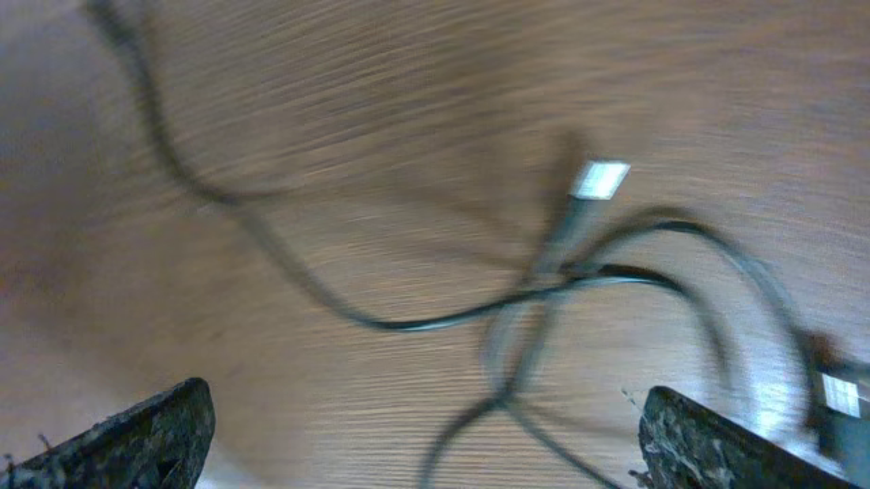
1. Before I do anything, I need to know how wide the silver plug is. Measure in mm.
That'd be about 13 mm.
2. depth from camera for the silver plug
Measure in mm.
150 mm or so.
